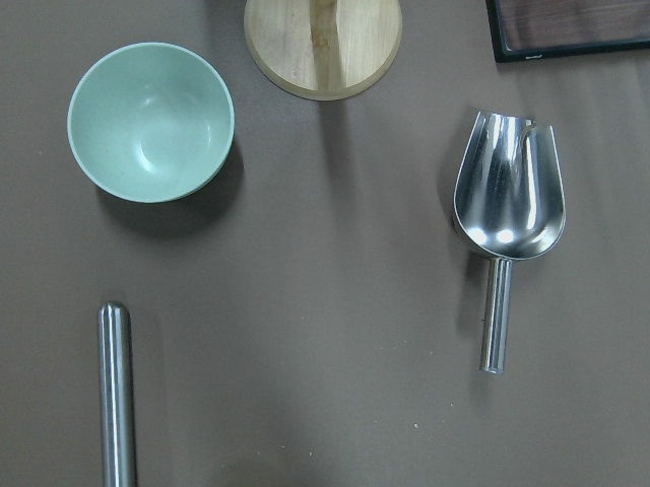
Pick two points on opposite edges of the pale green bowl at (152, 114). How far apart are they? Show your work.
True size ≈ 13.4 cm
Opposite edges: (67, 122), (234, 122)
Size in pixels = 234 - 67 = 167 px
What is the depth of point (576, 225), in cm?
44.3
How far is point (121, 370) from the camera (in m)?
0.402
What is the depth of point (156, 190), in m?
0.413
